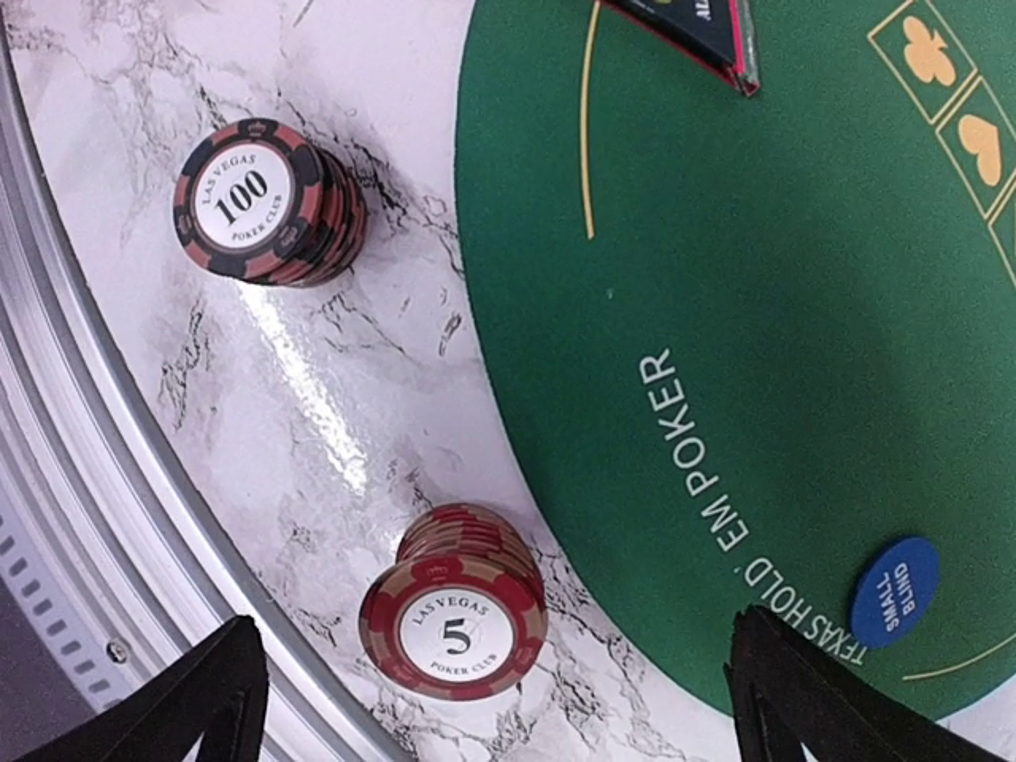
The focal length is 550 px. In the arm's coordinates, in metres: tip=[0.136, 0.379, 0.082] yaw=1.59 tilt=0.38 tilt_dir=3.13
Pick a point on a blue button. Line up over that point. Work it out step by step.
Blue button: at (897, 586)
Going straight down, the gripper lands at: (499, 608)
Error right in the picture ≈ 0.157 m
Error up in the picture ≈ -0.037 m (measured in the arm's xy plane; from this camera angle, the point appears above the landing spot)
Picture right, in the arm's axes = (cos(yaw), sin(yaw)) = (cos(1.59), sin(1.59)) = (-0.019, 1.000)
Picture up, in the arm's axes = (-sin(yaw), cos(yaw)) = (-1.000, -0.019)
Move = error right × picture right + error up × picture up = 0.157 × (-0.019, 1.000) + (-0.037) × (-1.000, -0.019) = (0.034, 0.158) m
Goal = tip + move = (0.136, 0.379) + (0.034, 0.158) = (0.170, 0.537) m
Distance to move = √(0.034² + 0.158²) = 0.162 m
Lined up before the move (within 0.02 m)? 0.162 ≥ 0.02, so no
